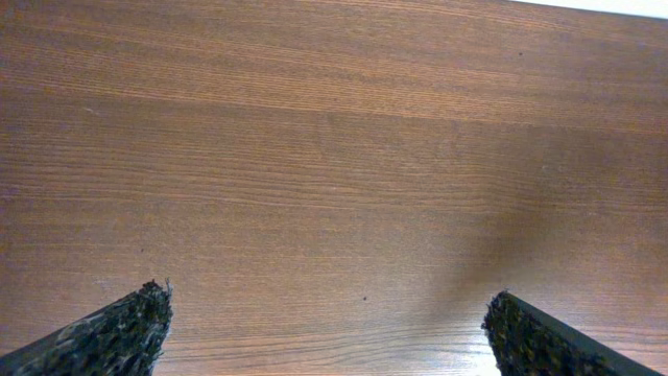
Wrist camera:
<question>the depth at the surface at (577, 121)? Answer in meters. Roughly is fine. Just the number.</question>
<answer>0.41</answer>
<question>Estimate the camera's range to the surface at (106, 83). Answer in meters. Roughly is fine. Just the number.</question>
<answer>0.34</answer>
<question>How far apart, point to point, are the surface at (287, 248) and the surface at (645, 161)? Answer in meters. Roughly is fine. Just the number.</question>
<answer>0.46</answer>
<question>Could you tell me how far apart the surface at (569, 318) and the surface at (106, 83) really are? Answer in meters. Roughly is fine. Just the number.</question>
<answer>0.58</answer>
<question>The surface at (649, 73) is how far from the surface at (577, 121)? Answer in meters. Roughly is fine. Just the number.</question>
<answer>0.12</answer>
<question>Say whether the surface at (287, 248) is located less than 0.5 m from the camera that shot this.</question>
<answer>yes</answer>
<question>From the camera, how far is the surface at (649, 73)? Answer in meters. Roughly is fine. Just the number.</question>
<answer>0.43</answer>
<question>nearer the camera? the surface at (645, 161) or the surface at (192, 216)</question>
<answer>surface at (192, 216)</answer>
